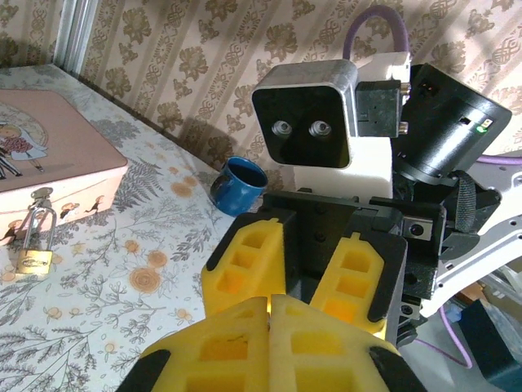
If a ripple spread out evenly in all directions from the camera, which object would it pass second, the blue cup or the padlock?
The blue cup.
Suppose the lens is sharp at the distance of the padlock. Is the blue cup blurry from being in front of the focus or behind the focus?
Behind the focus.
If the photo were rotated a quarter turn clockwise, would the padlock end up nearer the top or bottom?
Top.
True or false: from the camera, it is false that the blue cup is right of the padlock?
False.
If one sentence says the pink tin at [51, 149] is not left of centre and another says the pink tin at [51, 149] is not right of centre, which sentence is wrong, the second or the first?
The first.
